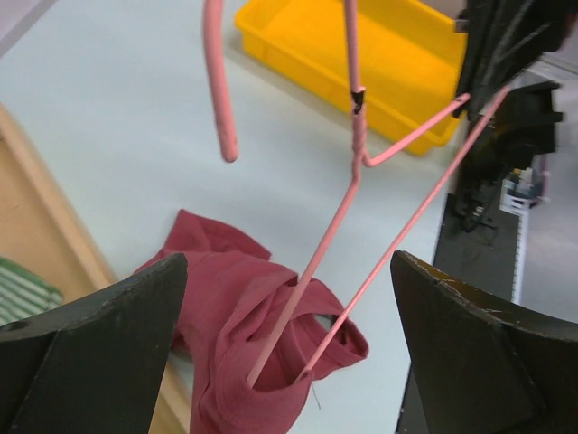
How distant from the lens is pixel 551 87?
428mm

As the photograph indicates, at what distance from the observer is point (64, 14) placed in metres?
0.56

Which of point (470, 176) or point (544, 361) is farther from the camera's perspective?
point (470, 176)

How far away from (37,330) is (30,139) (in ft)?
1.73

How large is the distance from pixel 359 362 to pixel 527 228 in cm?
33.5

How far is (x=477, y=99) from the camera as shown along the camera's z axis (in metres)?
0.23

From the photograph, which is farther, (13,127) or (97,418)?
(13,127)

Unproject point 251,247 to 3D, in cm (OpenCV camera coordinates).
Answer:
(-5.3, 3.6, 46.3)

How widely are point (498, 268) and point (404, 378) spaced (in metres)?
0.21

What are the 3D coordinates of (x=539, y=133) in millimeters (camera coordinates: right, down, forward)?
(301, -105, 425)

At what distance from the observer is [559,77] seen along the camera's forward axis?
657 mm

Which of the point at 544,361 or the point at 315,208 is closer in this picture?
the point at 544,361

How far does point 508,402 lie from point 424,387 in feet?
0.16

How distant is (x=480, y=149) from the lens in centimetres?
53.6

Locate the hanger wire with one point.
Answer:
[312, 262]

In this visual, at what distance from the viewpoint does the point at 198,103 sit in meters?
0.54

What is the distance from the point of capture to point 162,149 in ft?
1.64

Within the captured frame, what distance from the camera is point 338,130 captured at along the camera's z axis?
1.809 ft
